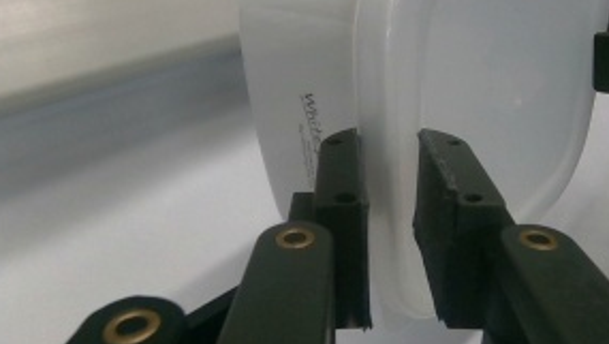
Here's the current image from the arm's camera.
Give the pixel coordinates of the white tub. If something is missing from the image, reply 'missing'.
441,54
